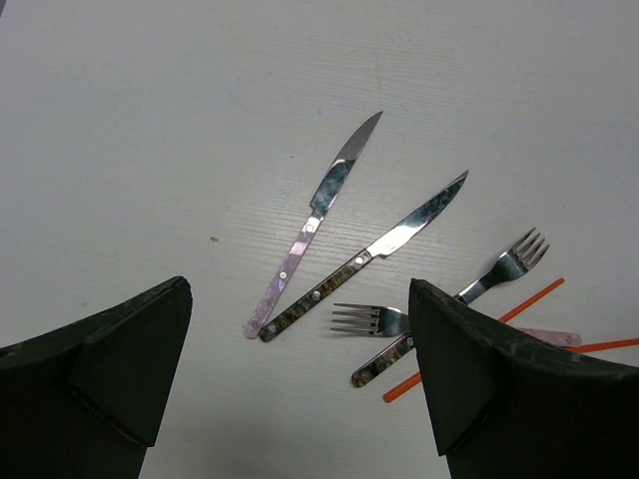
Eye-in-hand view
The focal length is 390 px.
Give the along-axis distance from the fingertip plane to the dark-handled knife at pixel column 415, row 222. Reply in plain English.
Estimated 152 mm.
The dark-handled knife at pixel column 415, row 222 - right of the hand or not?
Yes
